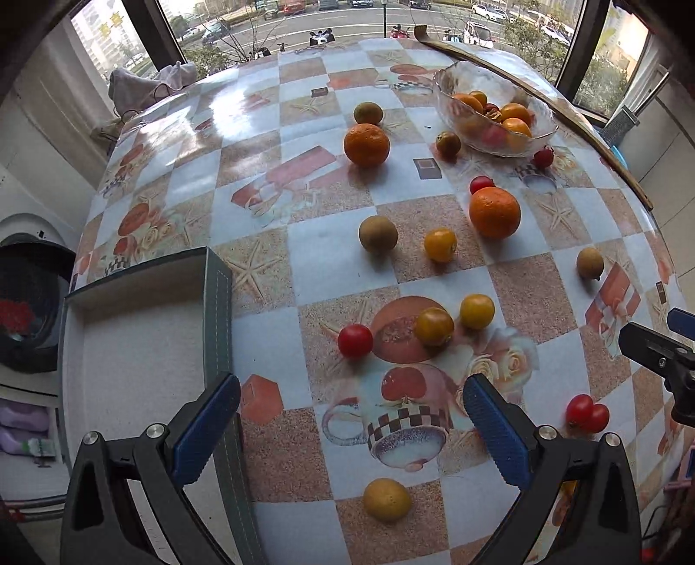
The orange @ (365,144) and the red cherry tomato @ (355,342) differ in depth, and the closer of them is the red cherry tomato.
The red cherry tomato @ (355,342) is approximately 1.9cm in width.
